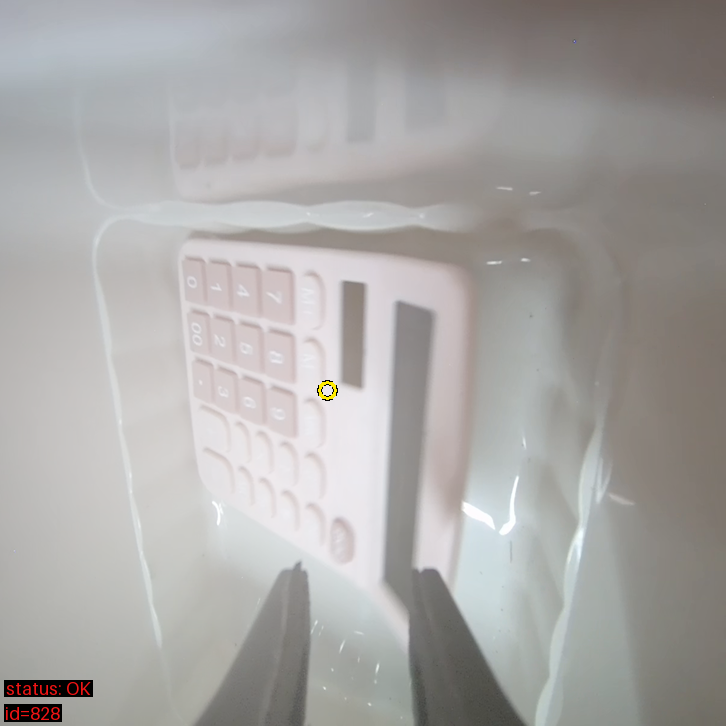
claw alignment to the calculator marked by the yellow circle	1.3 centimeters left / 2.3 centimeters up.
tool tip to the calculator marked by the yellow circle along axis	4.8 centimeters.
